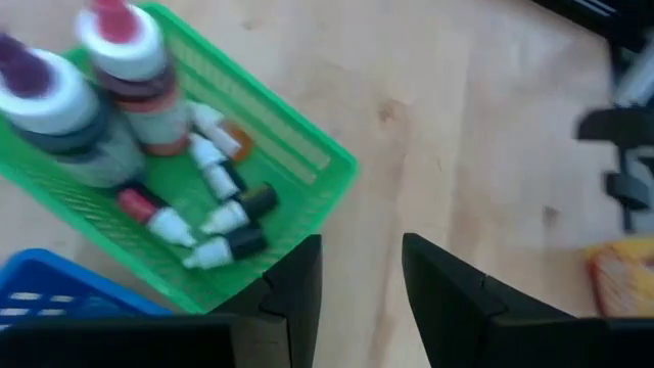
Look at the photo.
- the red-capped bottle seen at (134,61) separation from fingertips (millimeters): 112
- Wrist camera up/down from the tool axis toward the purple-capped bottle seen at (51,97): up
- L/R offset from the gripper to the green basket seen at (306,153) (millimeters; positive means left): +25
- the purple-capped bottle seen at (51,97) lateral position vs fingertips (millimeters; use signs: + is left): +107
- the green basket seen at (306,153) approach-axis distance ahead of gripper (millimeters): 99
